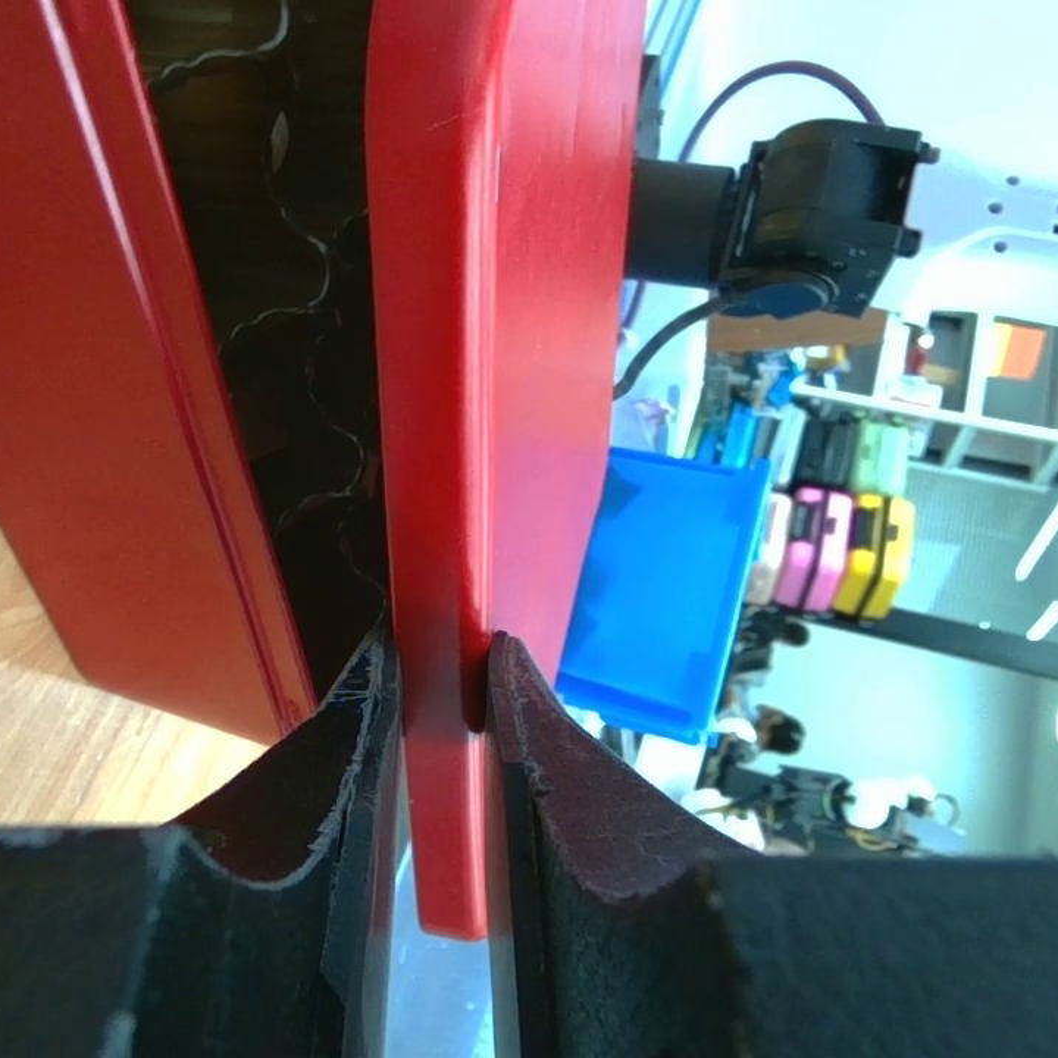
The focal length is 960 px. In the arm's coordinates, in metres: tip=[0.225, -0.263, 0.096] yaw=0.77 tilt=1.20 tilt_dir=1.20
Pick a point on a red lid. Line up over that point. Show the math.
Red lid: pixel (501, 332)
Spot straight below the gripper: (223, 602)
Offset right in the picture ≈ -0.006 m (measured parallel to the ground, though from here the point appears right of the landing spot)
Offset up in the picture ≈ 0.054 m
Picture right, in the arm's axes = (cos(yaw), sin(yaw)) = (cos(0.77), sin(0.77)) = (0.718, 0.696)
Picture up, in the arm's axes = (-sin(yaw), cos(yaw)) = (-0.696, 0.718)
Move = offset right × picture right + offset up × picture up = -0.006 × (0.718, 0.696) + 0.054 × (-0.696, 0.718) = (-0.042, 0.035) m
New position = tip + move = (0.225, -0.263) + (-0.042, 0.035) = (0.183, -0.228) m
Distance to move = √((-0.042)² + 0.035²) = 0.055 m
Lined up to begin with (within 0.02 m)? 0.055 ≥ 0.02, so no
